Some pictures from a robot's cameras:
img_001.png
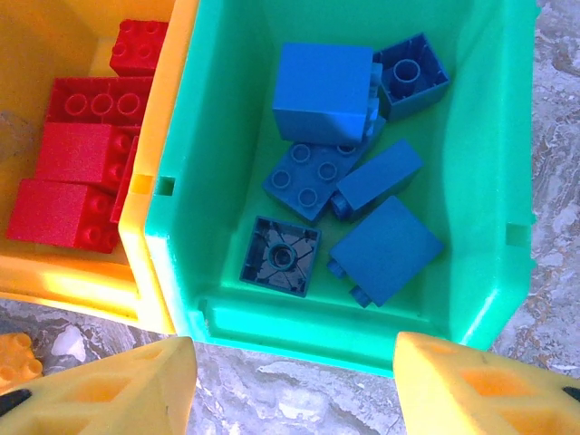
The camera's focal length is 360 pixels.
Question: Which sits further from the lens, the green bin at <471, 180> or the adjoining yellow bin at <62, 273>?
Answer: The adjoining yellow bin

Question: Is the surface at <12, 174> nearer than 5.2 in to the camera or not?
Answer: No

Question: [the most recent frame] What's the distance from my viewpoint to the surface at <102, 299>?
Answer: 6 in

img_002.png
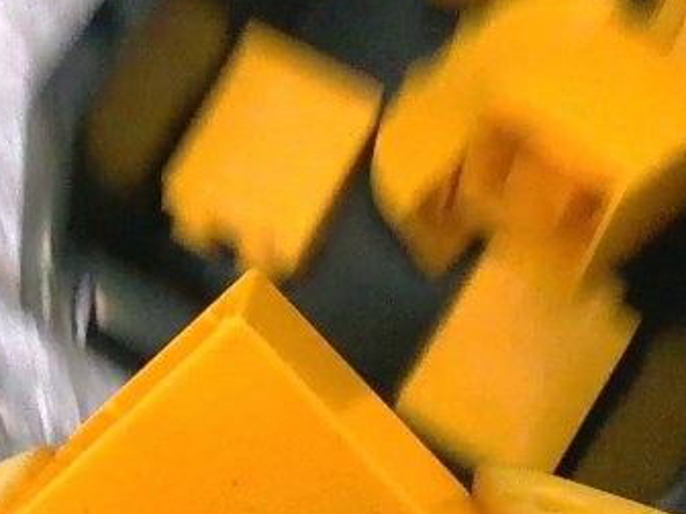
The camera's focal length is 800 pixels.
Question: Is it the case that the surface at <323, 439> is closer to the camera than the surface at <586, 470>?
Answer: Yes

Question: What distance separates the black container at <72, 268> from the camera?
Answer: 6 in

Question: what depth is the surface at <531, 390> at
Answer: 6 in

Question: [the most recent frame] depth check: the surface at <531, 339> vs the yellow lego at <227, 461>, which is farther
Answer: The surface at <531, 339>

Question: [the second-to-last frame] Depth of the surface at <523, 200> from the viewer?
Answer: 4 in

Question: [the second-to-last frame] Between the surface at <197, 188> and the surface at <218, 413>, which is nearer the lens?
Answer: The surface at <197, 188>

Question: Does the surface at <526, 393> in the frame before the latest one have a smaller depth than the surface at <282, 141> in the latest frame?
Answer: Yes

